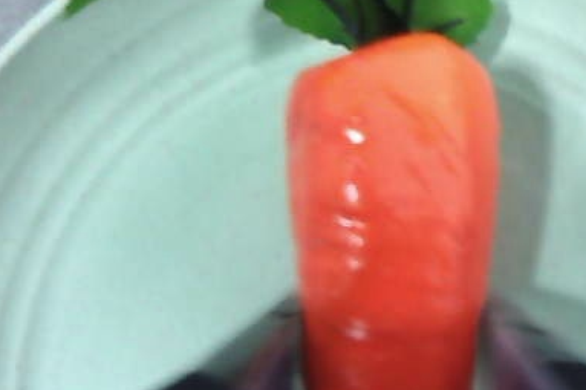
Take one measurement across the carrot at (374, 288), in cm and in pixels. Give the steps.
Physical size ≈ 3.1 cm
Edges: (302, 291), (486, 285)
Apparent size = √((486 − 302)² + (291 − 285)²) = 184 px
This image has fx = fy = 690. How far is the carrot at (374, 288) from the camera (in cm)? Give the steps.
Distance from the camera = focal length × physical size / apparent size = 690 × 3.1 / 184 = 11.6 cm
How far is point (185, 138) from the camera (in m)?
0.16
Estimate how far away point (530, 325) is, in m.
0.12
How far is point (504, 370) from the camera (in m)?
0.11
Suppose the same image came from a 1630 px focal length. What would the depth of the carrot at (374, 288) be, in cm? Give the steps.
Distance from the camera = focal length × physical size / apparent size = 1630 × 3.1 / 184 = 27.5 cm
